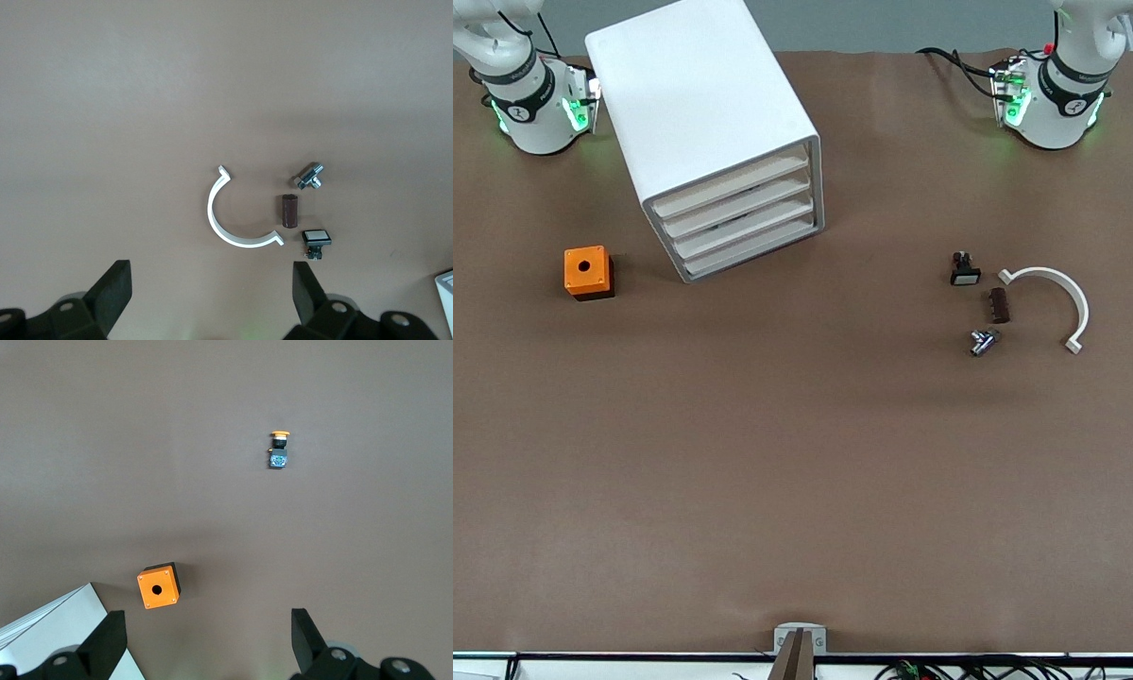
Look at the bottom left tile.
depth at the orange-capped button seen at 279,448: 0.613 meters
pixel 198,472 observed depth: 0.643 meters
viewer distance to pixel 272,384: 0.617 meters
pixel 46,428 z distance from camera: 0.638 meters
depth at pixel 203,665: 0.698 meters
